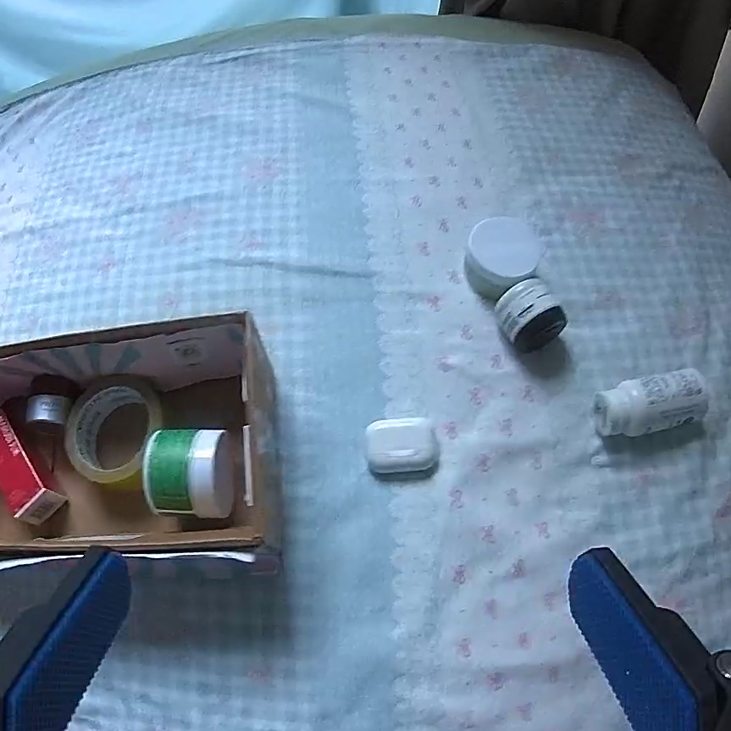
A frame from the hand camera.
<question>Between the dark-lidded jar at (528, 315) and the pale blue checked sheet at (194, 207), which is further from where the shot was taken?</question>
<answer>the pale blue checked sheet</answer>
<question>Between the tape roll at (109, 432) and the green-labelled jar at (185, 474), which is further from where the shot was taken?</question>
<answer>the tape roll</answer>
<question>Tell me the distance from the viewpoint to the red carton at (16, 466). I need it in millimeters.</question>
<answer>384 millimeters</answer>
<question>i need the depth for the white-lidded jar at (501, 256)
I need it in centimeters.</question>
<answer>42.9 centimeters</answer>
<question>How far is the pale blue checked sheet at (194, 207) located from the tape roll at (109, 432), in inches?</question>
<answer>9.9 inches</answer>
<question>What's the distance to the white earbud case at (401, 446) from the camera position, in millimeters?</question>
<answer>407 millimeters</answer>
